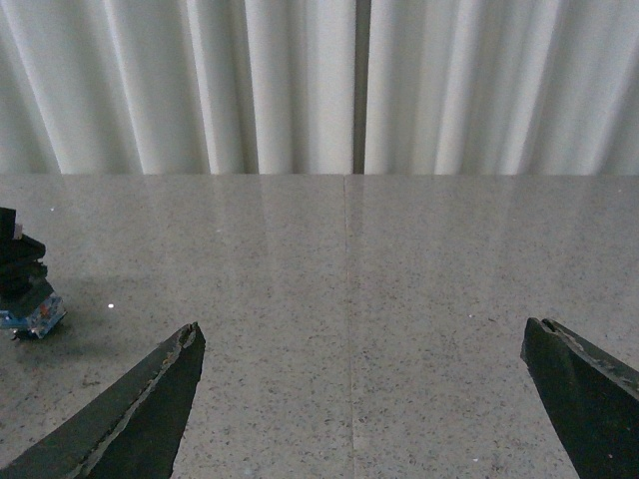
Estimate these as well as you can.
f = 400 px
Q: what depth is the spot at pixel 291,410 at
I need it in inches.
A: about 10.7 in
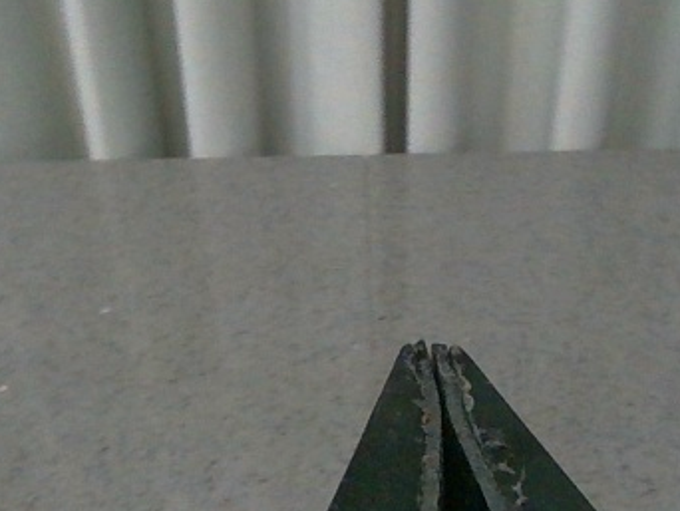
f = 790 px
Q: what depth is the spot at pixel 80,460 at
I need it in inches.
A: about 15.0 in
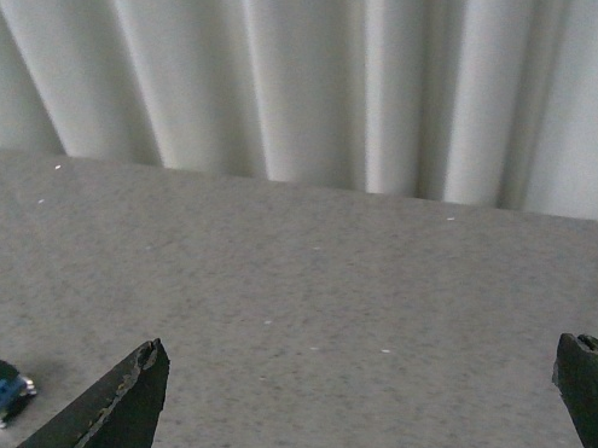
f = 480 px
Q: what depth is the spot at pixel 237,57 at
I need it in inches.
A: about 21.1 in
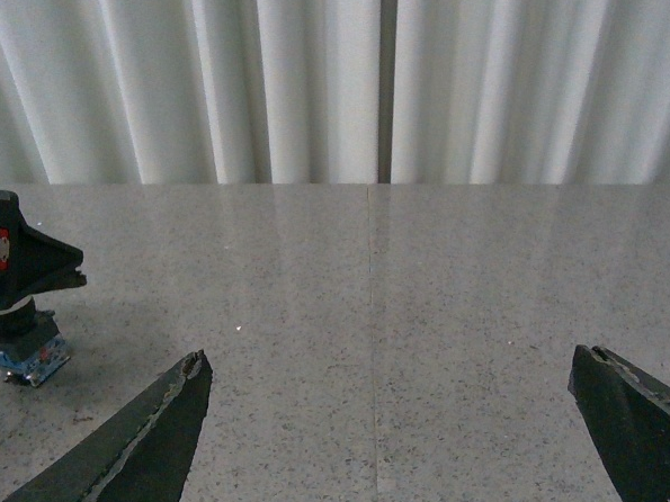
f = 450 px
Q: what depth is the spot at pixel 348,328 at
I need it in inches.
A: about 14.8 in
